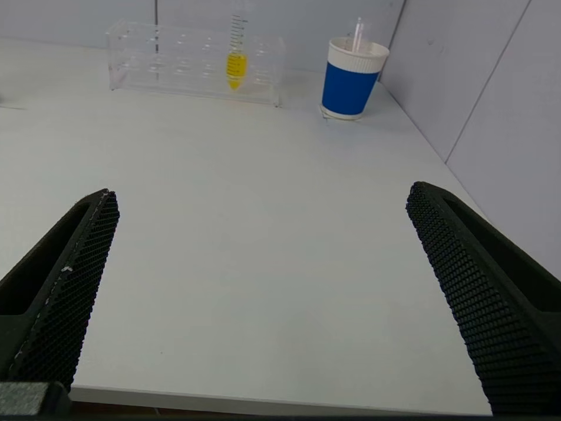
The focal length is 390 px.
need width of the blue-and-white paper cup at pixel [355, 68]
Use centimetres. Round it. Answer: 6 centimetres.
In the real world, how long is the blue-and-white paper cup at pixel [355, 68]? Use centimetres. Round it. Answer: 9 centimetres.
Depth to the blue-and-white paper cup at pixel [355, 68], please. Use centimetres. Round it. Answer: 48 centimetres.
